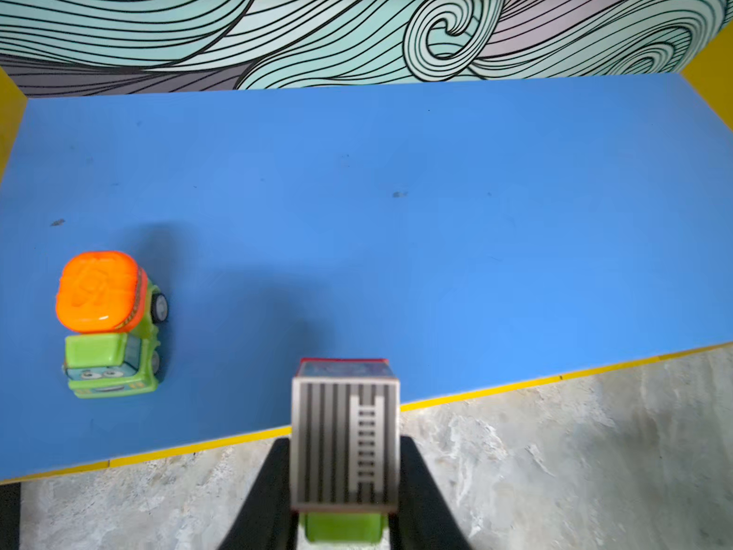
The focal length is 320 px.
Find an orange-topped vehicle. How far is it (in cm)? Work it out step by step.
Location: (109, 302)
Endpoints: (110, 251), (115, 396)
Apparent size = √((115 - 110)² + (396 - 251)²) = 145 px
Physical size ≈ 5.4 cm
Distance = focal length × physical size / apparent size = 320 × 5.4 / 145 = 11.9 cm
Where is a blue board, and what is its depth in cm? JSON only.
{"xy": [487, 232], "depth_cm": 18.1}
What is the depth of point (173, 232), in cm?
16.6
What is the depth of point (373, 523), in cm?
7.6
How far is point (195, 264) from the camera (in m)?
0.16
